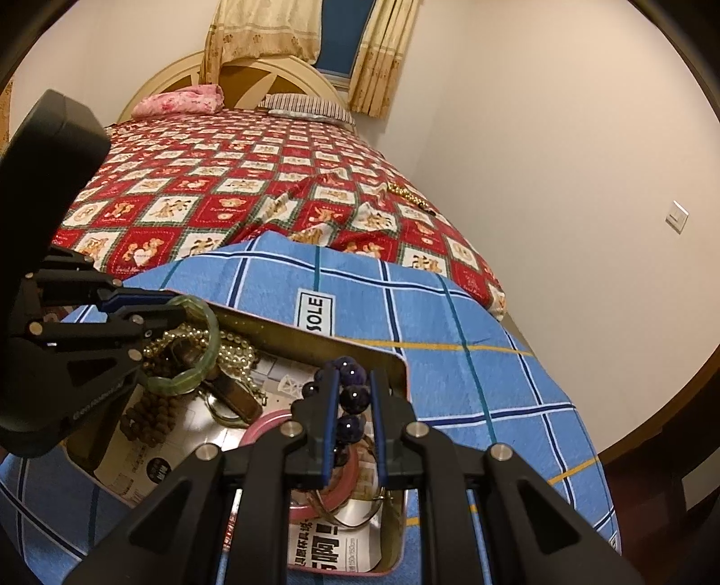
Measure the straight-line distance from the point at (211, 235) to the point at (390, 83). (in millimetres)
2090 mm

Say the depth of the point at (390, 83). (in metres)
1.565 m

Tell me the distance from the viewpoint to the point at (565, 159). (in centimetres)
84.0 cm

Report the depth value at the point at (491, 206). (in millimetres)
1364 mm

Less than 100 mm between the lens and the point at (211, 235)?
nope

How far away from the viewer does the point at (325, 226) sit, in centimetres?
36.8 cm

